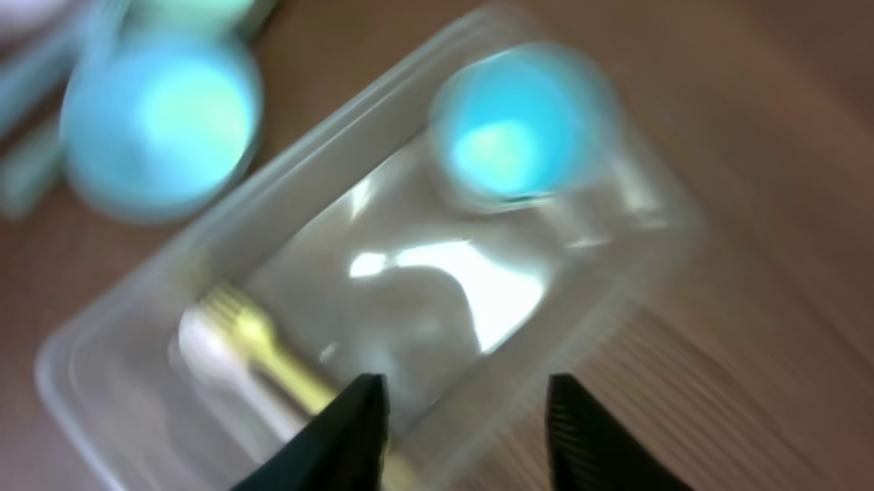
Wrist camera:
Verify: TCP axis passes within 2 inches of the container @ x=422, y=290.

No

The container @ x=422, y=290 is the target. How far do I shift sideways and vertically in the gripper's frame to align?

Left by 1.1 inches; down by 4.8 inches

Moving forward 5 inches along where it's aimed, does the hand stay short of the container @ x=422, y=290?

Yes

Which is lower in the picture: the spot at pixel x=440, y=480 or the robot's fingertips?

The spot at pixel x=440, y=480

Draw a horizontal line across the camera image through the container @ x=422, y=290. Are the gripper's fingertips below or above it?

Below

